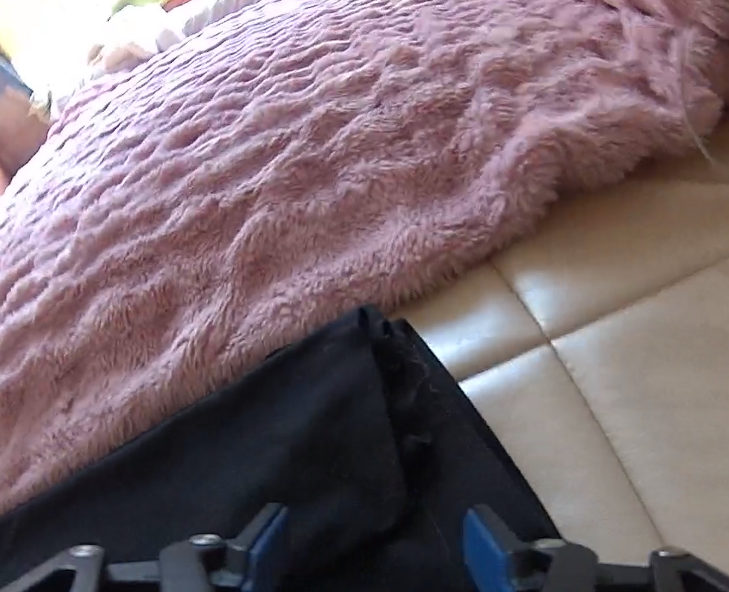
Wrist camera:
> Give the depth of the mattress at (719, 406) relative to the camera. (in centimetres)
18.5 cm.
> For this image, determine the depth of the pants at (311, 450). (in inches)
7.6 in.
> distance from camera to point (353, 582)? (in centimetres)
15.9 cm.
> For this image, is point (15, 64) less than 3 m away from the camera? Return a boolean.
True
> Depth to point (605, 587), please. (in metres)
0.074 m.
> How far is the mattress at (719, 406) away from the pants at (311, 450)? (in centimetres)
16.2 cm.
